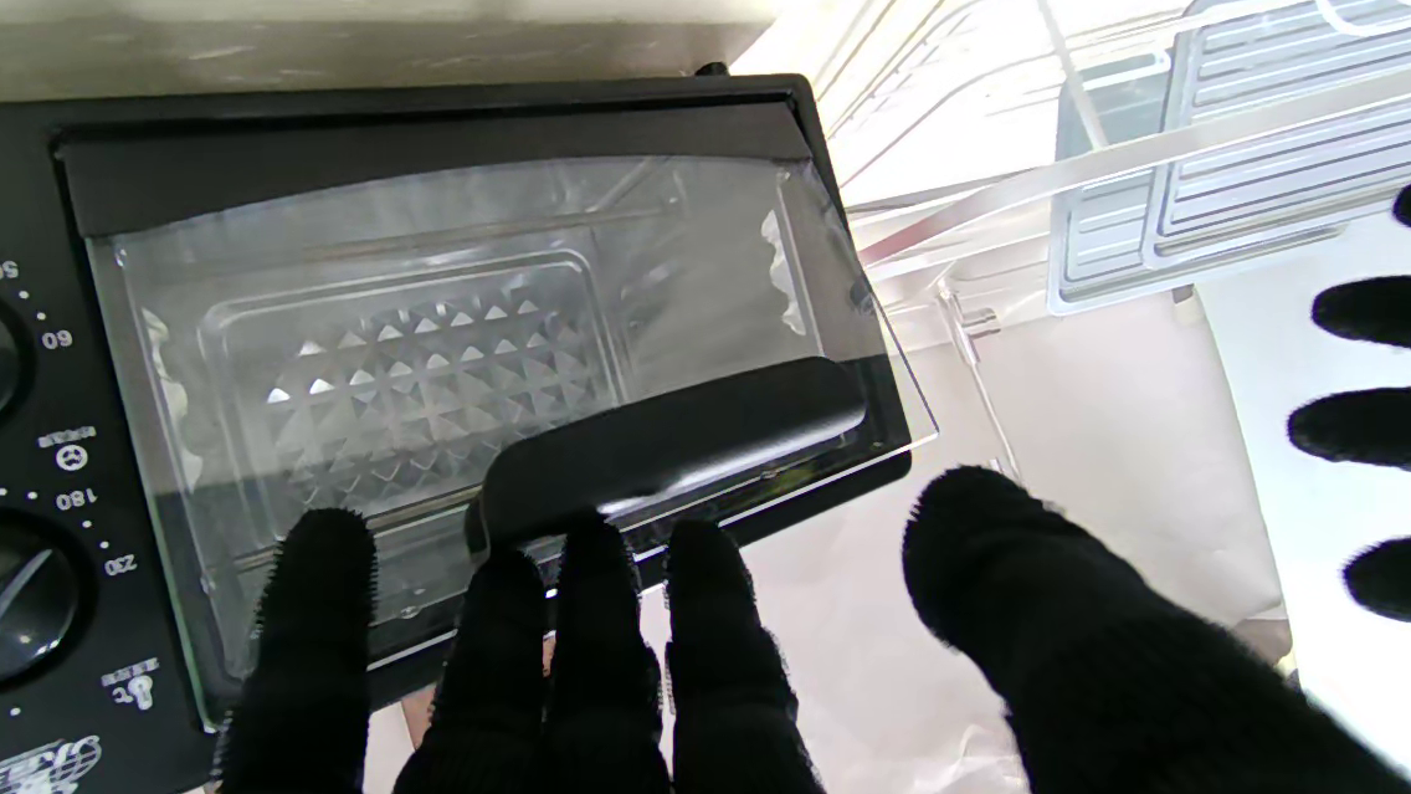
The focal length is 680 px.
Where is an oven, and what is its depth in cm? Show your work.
Position in the image: (470, 312)
Edge pixels: (378, 90), (401, 695)
Apparent size = √((401 - 378)² + (695 - 90)²) = 605 px
True size ≈ 18.0 cm
Depth = focal length × true size / apparent size = 680 × 18.0 / 605 = 20.2 cm
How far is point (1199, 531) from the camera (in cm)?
83.7
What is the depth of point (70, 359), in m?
0.17
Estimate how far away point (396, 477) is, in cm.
20.6
